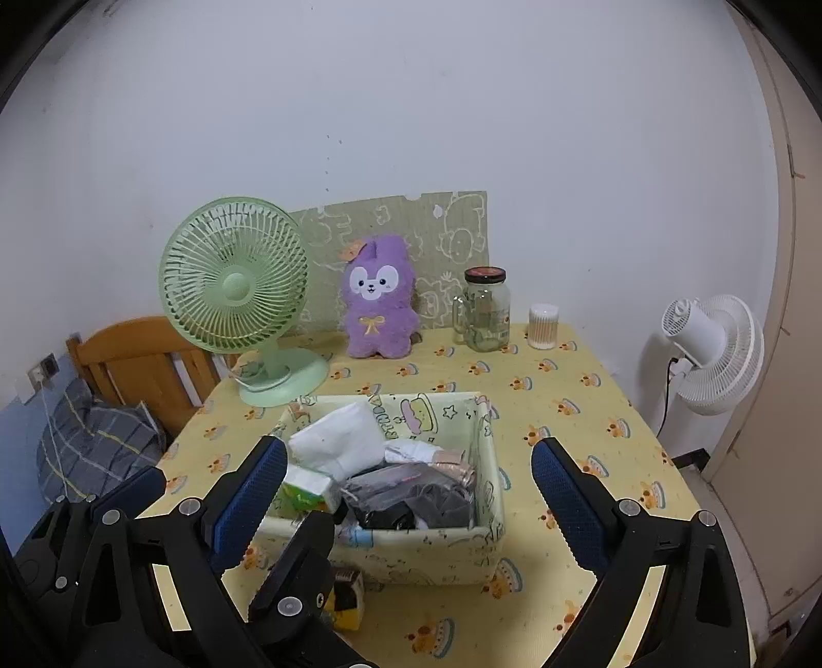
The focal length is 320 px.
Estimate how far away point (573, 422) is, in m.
0.37
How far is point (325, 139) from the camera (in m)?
0.49
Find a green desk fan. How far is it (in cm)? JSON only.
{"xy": [235, 263], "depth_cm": 34.1}
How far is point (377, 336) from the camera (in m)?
0.56
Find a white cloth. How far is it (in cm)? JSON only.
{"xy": [343, 444], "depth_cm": 28.9}
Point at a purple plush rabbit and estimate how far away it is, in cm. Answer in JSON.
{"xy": [378, 281], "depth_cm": 54.4}
